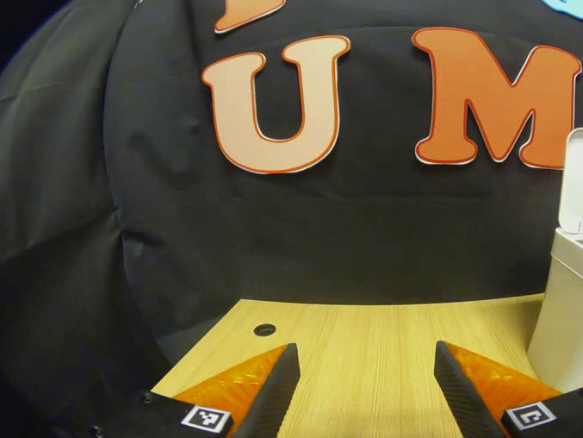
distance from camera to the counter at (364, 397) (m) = 0.361
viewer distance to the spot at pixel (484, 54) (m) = 0.311
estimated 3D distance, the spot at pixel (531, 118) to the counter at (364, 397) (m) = 0.647
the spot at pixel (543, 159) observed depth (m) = 0.345
